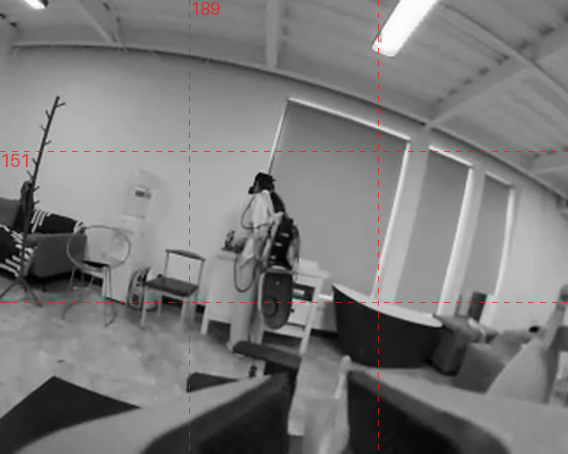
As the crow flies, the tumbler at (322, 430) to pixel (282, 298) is 5.3 ft.
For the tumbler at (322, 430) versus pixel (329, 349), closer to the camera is the tumbler at (322, 430).
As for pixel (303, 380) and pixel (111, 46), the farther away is pixel (111, 46).
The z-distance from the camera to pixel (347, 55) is 7.5 ft.
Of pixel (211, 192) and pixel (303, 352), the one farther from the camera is pixel (211, 192).
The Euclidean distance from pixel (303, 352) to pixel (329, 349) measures 1.2 ft.
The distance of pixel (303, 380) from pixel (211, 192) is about 6.5 ft.
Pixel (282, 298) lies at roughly 6.4 ft from the camera.
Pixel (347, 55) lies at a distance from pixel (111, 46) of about 8.9 ft.
